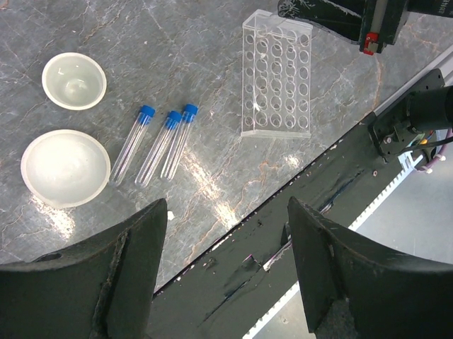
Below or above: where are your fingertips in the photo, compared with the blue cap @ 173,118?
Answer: below
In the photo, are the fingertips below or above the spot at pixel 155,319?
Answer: above
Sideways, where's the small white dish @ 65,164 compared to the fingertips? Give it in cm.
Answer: left 14.1 cm
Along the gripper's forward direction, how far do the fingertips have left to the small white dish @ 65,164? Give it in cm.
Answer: around 7.6 cm
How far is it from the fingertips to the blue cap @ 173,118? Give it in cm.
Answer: around 15.8 cm
